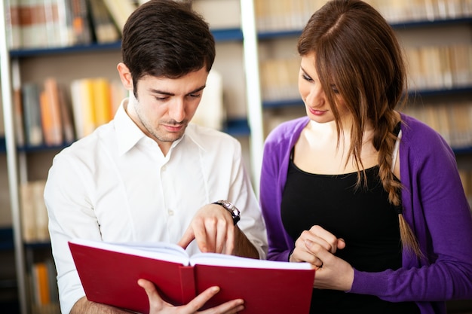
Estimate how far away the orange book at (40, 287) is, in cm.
314.5
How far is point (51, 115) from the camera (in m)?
3.074
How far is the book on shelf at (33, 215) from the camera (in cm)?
310.7
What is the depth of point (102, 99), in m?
3.078
